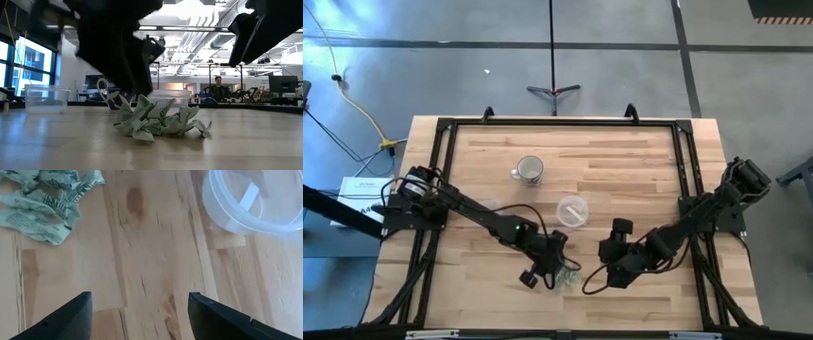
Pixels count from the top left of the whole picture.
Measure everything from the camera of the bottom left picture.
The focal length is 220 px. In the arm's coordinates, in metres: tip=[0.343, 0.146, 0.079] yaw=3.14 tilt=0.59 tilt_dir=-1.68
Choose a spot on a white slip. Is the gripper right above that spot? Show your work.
White slip: at (248, 195)
Where the gripper would land: (125, 306)
Gap right in the picture ≈ 0.134 m
Gap up in the picture ≈ 0.118 m
Picture right, in the arm's axes = (cos(yaw), sin(yaw)) = (cos(3.14), sin(3.14)) = (-1.000, 0.002)
Picture up, in the arm's axes = (-sin(yaw), cos(yaw)) = (-0.002, -1.000)
Move = gap right × picture right + gap up × picture up = 0.134 × (-1.000, 0.002) + 0.118 × (-0.002, -1.000) = (-0.134, -0.118) m
Target = tip + move = (0.343, 0.146) + (-0.134, -0.118) = (0.209, 0.028) m
Distance to move = √((-0.134)² + (-0.118)²) = 0.179 m
Lined up (within 0.02 m)? 0.179 ≥ 0.02, so no
